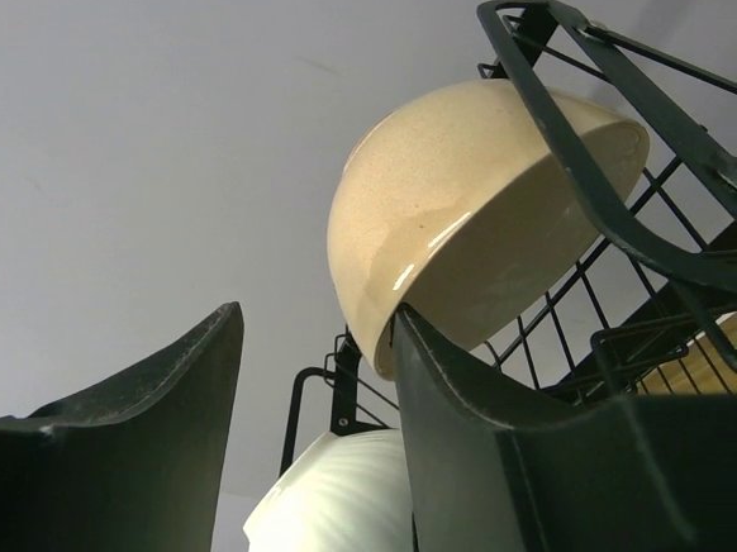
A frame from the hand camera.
Prompt: What's the sideways correction so the jaws line up with the white bowl near (341, 500)? Answer in cm.
Response: Right by 0.8 centimetres.

Prompt: Please tell me the depth of the white bowl near (341, 500) as seen from the camera. Answer in cm.
Response: 17.7 centimetres.

Prompt: Is the beige bowl near (456, 219) less than 4 centimetres from where the fingers end?
Response: No.

